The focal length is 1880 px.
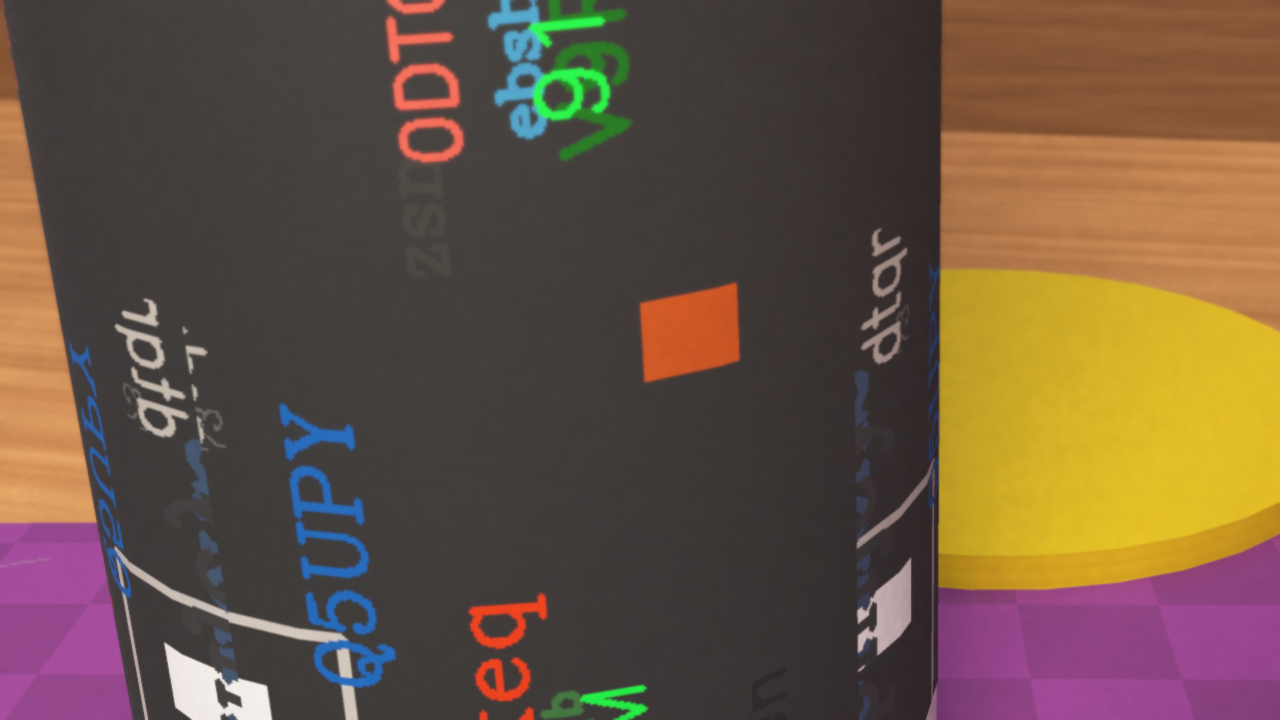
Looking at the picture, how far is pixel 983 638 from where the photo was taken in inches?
7.35

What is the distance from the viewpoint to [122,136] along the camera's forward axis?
0.378 feet

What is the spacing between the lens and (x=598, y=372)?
0.115 m

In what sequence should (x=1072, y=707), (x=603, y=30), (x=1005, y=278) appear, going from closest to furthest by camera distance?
(x=603, y=30) → (x=1072, y=707) → (x=1005, y=278)

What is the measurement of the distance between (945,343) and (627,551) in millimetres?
135

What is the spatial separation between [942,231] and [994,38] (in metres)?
0.125

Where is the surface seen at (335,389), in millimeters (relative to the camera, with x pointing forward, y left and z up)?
(115, 19, -2)

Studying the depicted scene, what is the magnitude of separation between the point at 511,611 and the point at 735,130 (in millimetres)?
34

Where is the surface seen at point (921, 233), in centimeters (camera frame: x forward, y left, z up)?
(13.1, -2.0, 0.9)

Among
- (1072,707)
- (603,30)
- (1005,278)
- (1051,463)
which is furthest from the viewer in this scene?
(1005,278)

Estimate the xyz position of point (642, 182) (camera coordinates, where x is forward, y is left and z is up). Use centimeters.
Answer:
(11.1, 0.0, 1.0)

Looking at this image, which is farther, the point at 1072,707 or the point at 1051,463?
the point at 1051,463

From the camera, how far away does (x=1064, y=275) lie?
269mm

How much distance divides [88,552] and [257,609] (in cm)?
9.8

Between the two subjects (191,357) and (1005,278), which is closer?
(191,357)

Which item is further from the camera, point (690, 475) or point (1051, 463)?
point (1051, 463)

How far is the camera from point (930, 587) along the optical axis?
145mm

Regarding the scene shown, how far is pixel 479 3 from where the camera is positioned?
10.5 centimetres

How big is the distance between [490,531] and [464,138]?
0.083 ft

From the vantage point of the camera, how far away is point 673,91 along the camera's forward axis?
110 mm

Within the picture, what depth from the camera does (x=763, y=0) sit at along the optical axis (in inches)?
4.38

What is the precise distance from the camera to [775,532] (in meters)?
0.125
